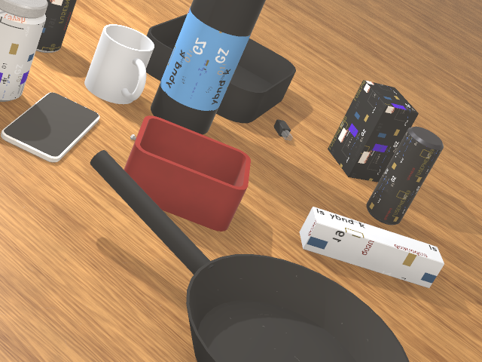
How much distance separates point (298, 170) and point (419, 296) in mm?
266

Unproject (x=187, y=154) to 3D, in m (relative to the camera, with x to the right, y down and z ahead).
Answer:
(-0.066, -0.032, 1.134)

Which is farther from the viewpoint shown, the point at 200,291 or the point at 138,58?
the point at 138,58

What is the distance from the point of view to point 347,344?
96.9cm

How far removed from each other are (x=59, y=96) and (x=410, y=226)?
514 millimetres

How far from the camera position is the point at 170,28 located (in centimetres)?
145.6

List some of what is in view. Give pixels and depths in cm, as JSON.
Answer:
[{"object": "plug", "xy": [283, 130], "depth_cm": 136.4}, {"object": "box", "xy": [370, 247], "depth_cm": 112.0}]

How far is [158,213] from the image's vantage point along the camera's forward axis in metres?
0.941

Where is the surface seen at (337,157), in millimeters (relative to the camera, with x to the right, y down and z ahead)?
(144, -36, 1374)

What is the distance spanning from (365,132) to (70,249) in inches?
21.47

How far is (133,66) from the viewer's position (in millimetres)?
1221

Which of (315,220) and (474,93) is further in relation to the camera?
(474,93)

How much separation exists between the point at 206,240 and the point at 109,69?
0.309m

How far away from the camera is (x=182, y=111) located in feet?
4.048

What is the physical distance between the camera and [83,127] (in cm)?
113.4

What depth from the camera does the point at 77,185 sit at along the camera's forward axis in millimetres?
1034

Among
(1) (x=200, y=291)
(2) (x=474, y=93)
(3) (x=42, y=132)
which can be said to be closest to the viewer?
(1) (x=200, y=291)

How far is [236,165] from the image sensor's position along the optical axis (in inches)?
44.68
